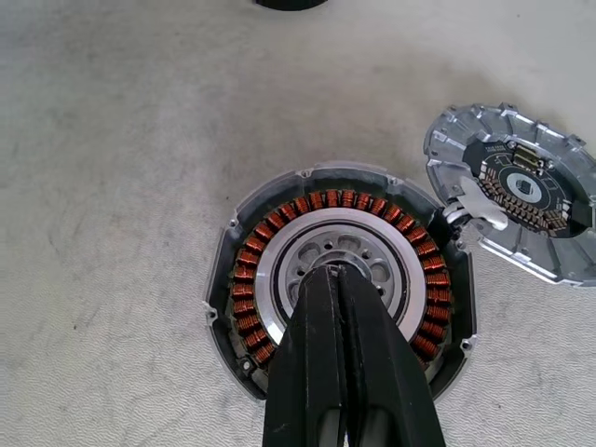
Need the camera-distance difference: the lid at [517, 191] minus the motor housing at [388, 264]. About 3.3 cm
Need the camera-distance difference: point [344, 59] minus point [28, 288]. About 5.2 cm
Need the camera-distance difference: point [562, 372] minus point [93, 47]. About -9.8 cm
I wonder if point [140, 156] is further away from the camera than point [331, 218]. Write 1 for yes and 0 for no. 1
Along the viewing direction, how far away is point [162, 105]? About 20.1 cm
